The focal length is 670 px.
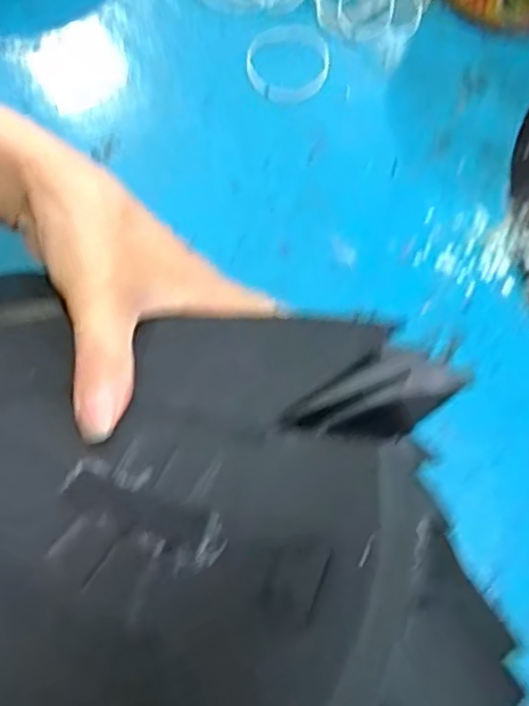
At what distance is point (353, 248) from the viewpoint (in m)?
0.37

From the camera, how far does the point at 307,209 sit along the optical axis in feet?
1.24

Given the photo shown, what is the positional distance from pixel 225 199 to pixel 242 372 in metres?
0.17

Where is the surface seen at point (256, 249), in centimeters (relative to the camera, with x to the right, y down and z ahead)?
(-0.4, -5.7, 36.7)

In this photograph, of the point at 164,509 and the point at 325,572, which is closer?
the point at 325,572

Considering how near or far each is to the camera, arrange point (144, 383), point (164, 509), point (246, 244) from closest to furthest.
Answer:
point (164, 509) < point (144, 383) < point (246, 244)

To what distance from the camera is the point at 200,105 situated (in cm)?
40.7

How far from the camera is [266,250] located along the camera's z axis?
1.203 feet

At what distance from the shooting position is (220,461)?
214 mm

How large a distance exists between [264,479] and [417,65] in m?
0.32

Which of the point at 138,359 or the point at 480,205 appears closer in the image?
the point at 138,359

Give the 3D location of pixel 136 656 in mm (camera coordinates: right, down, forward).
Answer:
(-34, 80, 181)

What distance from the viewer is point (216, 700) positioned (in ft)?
0.56

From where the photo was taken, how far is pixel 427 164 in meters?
0.39

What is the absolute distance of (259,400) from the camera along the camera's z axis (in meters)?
0.23

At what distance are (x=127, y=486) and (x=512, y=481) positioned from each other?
19.7cm

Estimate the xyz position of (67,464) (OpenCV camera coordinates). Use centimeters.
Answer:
(-6.2, 3.5, 21.2)

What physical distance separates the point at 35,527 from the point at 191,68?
31.7cm

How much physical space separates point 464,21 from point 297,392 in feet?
1.07

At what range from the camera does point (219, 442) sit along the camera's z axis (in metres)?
0.22

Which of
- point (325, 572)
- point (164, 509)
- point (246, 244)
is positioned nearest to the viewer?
point (325, 572)

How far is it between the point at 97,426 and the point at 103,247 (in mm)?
73
